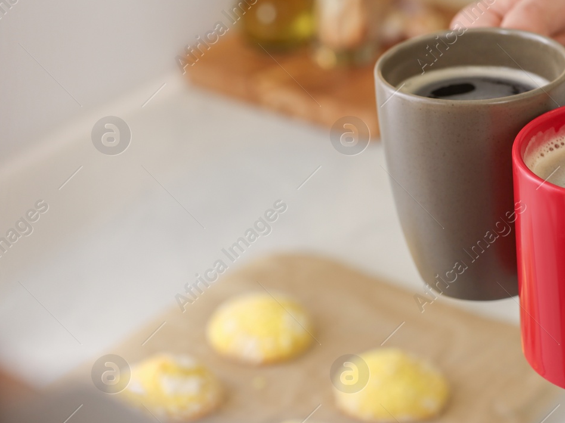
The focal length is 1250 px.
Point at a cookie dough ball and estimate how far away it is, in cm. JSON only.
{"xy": [391, 388], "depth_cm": 72.6}
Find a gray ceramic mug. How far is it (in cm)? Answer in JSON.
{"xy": [464, 154], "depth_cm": 47.4}
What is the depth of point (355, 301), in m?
0.826
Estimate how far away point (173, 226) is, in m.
0.925
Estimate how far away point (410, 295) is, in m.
0.833
